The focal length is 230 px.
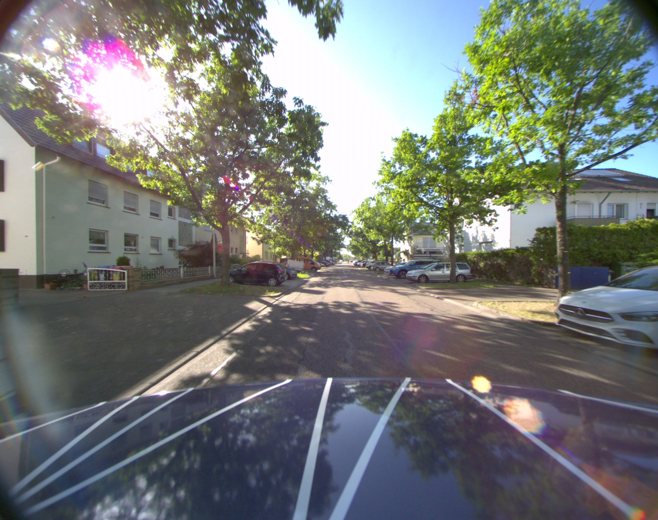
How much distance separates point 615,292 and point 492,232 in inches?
694

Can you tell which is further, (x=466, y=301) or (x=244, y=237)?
(x=244, y=237)

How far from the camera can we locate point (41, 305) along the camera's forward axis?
25.8 feet

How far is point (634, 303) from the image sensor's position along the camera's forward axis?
4.29m

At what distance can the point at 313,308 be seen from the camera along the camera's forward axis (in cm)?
823

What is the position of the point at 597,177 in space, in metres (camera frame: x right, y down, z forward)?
(24.26, -7.66, 20.96)

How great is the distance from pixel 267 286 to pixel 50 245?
10.5 metres

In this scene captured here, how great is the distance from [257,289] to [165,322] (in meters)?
6.19

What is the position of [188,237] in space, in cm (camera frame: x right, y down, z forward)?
(-1344, -237, 2199)

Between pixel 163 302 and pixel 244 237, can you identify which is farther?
pixel 244 237

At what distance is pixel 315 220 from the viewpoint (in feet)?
108

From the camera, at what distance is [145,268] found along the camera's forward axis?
15496 millimetres

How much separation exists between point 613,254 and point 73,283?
28303mm

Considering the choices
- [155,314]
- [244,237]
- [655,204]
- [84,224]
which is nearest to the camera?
[155,314]

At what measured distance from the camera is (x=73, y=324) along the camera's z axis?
5.80 metres

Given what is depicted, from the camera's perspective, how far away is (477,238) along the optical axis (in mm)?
22579

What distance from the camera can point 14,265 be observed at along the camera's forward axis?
10787 mm

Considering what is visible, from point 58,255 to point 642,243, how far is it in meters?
30.1

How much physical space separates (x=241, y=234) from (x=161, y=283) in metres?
23.1

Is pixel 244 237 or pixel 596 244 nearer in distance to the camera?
pixel 596 244

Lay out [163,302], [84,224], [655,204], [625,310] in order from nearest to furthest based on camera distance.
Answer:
[625,310], [163,302], [84,224], [655,204]

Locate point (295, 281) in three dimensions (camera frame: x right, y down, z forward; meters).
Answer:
(-2.78, 1.55, 18.36)

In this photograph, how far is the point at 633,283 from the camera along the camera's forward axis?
5.03 m
